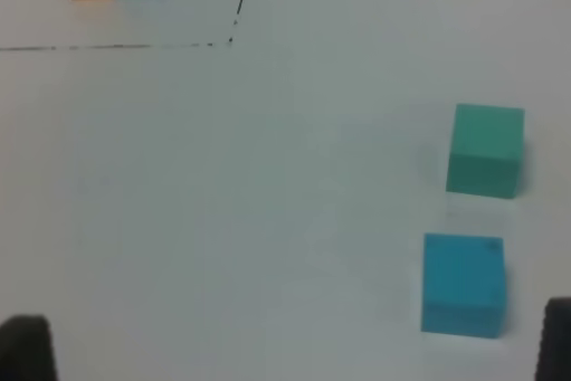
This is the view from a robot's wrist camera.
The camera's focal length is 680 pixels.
[request] Determine whether the green cube at (486,151) is wider than 0.093 meters.
1. No 2. Yes
[reply] 1. No
